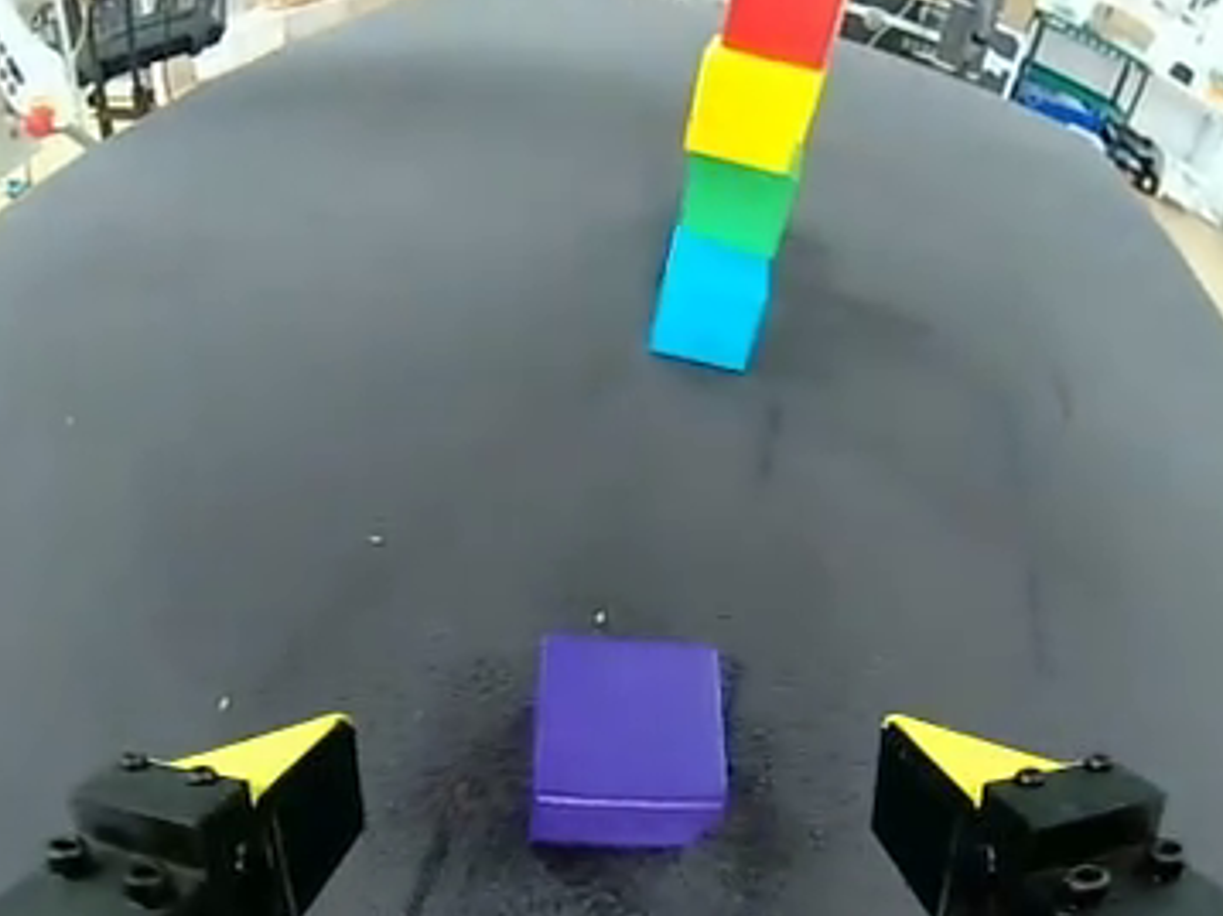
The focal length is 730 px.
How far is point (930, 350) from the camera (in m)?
0.250
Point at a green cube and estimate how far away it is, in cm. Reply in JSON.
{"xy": [732, 206], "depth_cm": 19.7}
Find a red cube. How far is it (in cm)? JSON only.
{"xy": [784, 5], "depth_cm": 16.5}
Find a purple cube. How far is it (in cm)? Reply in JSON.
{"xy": [633, 757], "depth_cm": 10.5}
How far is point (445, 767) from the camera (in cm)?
12.8
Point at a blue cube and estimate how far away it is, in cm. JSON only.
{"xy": [715, 285], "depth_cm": 20.3}
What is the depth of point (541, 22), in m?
0.488
